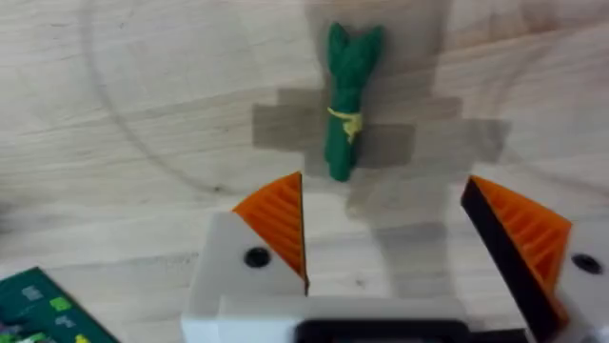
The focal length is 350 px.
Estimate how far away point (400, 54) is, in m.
0.23
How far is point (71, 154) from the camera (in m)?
0.28
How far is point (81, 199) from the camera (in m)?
0.31
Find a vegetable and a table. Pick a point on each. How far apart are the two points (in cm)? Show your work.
Vegetable: pixel (346, 100), depth ≈ 22.3 cm
Table: pixel (143, 113), depth ≈ 26.1 cm
Gap across the image ≈ 14.8 cm
Depth gap = 26.1 − 22.3 = 3.8 cm
Distance = √(gap across the image² + depth gap²) = √(14.8² + 3.8²) = 15.3 cm
